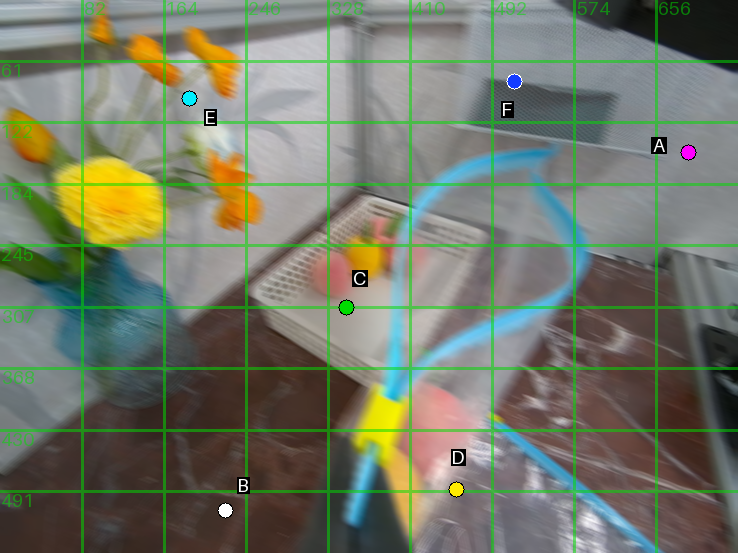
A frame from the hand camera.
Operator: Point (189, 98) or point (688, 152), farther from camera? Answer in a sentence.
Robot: That would be point (688, 152).
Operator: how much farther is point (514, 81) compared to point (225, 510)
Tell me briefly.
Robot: 277 mm more distance.
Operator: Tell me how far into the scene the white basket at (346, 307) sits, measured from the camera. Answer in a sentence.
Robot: I'd say 544 mm.
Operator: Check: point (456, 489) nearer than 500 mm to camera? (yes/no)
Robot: yes
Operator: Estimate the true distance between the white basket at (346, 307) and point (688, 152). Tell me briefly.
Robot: Close to 662 mm.
